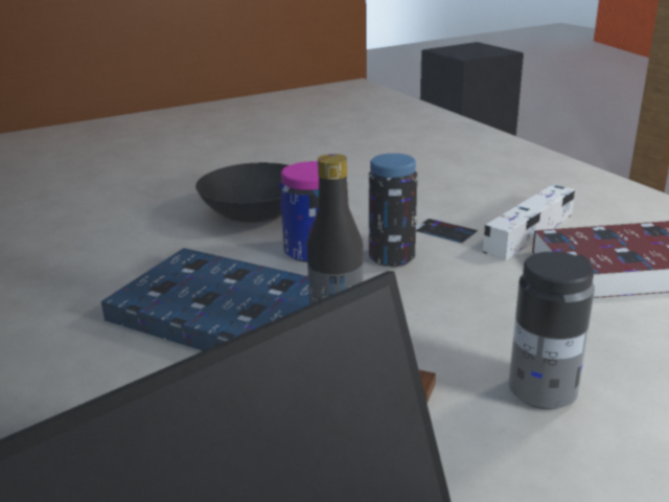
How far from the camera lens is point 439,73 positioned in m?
2.311

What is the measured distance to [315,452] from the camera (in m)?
0.500

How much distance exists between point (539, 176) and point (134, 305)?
0.781 m

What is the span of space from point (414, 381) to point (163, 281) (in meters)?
0.457

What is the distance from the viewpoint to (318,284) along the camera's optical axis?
745mm

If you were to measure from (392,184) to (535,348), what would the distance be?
0.328 metres

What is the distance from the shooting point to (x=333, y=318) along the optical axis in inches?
20.09

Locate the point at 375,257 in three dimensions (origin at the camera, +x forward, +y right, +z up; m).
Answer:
(0.989, 0.057, -0.010)

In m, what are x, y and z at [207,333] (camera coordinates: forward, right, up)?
(0.798, -0.145, -0.094)

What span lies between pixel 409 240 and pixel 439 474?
447 millimetres

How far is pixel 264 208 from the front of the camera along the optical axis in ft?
3.570

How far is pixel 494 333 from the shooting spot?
2.743 ft

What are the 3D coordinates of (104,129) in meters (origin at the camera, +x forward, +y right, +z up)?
(1.661, -0.551, 0.291)

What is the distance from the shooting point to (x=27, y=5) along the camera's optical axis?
157.9 cm

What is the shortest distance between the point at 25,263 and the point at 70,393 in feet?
1.186

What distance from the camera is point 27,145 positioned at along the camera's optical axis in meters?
1.561

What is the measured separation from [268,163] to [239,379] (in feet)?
2.658

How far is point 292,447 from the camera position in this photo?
488mm
